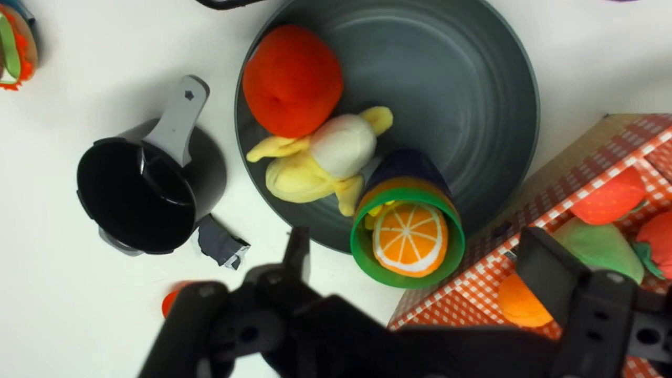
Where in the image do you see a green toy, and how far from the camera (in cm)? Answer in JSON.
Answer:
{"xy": [599, 250], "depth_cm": 30.6}

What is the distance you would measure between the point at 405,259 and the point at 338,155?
9.3cm

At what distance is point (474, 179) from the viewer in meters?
0.353

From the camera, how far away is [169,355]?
8.5 cm

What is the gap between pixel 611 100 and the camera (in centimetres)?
31.0

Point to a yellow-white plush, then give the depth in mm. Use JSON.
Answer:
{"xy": [343, 147], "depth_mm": 294}

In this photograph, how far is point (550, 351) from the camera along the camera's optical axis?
82 millimetres

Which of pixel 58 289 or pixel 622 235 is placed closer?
pixel 622 235

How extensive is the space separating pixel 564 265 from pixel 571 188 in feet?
0.526

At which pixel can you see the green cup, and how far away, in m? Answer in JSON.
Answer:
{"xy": [403, 281], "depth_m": 0.290}

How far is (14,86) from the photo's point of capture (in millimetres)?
370

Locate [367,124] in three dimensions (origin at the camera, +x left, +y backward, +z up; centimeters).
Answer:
(-2.2, -29.2, 5.0)

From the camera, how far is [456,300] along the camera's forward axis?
410mm

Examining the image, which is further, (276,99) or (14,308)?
(14,308)

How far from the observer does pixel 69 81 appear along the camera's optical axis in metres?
0.394

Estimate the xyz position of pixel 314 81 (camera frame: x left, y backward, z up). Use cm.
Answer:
(1.6, -27.1, 7.6)

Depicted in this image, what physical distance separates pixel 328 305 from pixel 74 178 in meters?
0.473

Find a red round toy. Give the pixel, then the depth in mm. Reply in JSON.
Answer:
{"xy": [293, 81], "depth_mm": 268}

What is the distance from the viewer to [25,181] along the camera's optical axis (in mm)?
469

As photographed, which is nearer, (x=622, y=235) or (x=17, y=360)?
(x=622, y=235)
